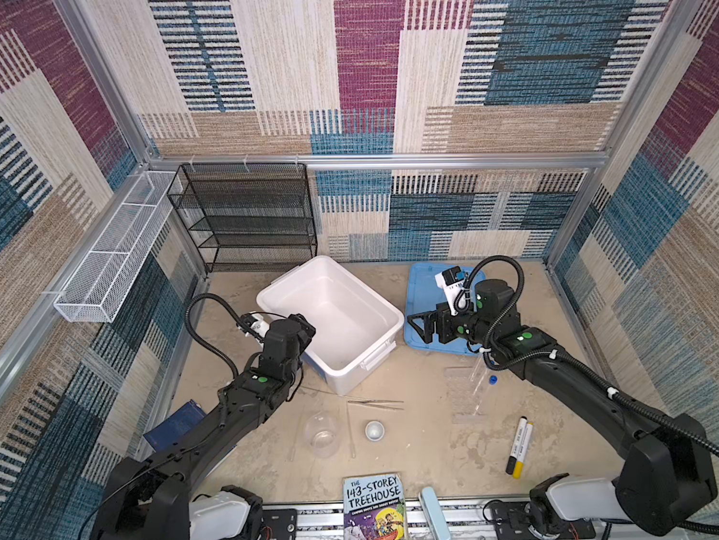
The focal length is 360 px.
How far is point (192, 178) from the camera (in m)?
0.972
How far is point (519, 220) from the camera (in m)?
1.169
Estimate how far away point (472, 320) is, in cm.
70.1
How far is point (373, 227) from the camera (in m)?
1.181
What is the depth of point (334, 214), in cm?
113.5
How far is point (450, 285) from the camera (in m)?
0.728
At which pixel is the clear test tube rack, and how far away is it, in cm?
(468, 402), 90.9 cm
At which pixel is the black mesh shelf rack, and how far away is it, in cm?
(226, 208), 110.6 cm
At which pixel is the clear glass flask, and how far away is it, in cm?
(323, 433), 88.5 cm
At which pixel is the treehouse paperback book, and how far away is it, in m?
(373, 498), 0.758 m
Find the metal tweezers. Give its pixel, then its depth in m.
(378, 403), 0.918 m
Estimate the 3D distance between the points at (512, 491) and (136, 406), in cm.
90.1
